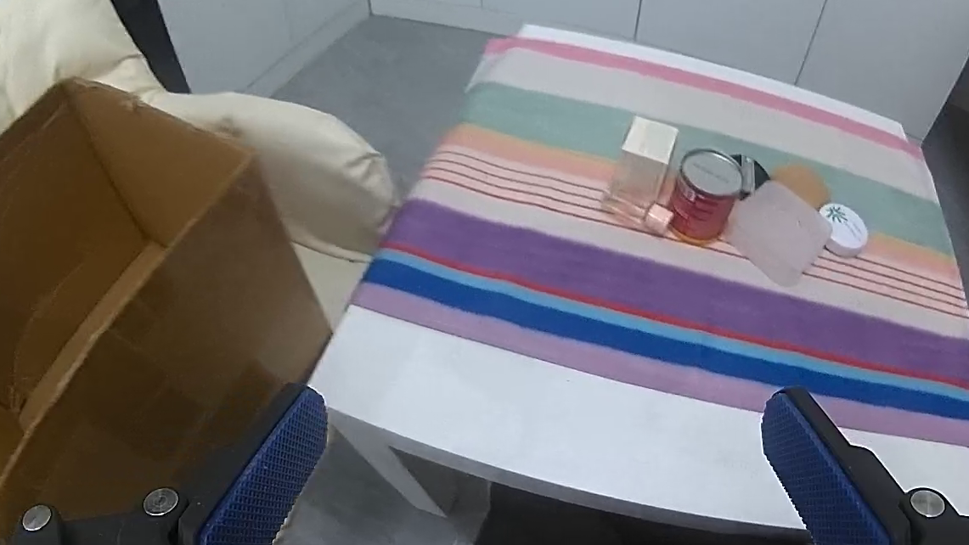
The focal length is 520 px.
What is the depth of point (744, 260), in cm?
42.7
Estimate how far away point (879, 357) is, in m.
0.367
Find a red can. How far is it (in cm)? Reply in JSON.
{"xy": [708, 178], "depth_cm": 40.5}
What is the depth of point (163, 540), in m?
0.052
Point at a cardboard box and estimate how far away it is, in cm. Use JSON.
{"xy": [100, 301], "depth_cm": 39.4}
